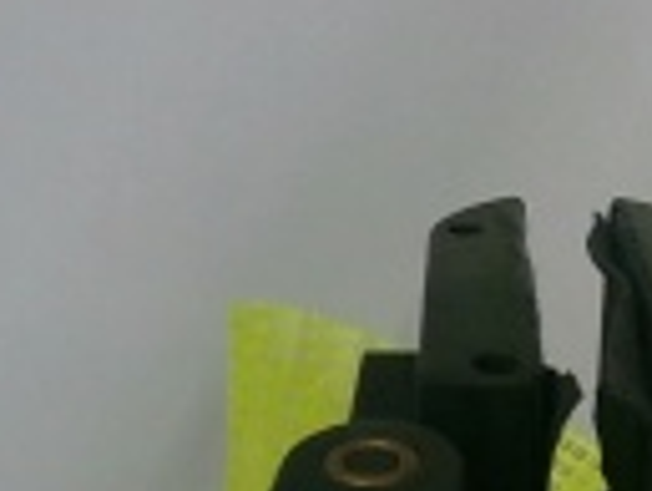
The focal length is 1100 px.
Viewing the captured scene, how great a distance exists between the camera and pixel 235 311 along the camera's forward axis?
0.189 metres

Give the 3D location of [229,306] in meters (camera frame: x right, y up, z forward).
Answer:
(-0.016, -0.011, 0.190)

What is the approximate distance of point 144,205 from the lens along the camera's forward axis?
20.1 cm

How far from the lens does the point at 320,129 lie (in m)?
0.197

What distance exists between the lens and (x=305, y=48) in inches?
7.98

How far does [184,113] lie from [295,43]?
0.024m

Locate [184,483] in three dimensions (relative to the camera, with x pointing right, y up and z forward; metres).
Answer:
(-0.023, -0.039, 0.183)

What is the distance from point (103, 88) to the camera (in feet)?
0.691

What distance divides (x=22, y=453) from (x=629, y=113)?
117 millimetres

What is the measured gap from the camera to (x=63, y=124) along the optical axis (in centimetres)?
21.0

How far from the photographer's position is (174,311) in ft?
0.633

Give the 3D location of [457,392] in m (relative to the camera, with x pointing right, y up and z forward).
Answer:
(0.010, -0.011, 0.083)

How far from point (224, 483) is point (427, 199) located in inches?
2.26

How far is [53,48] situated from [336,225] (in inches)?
2.61

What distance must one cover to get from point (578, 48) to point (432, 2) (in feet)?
0.092

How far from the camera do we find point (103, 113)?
8.22 inches

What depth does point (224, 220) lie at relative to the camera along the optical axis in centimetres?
19.6
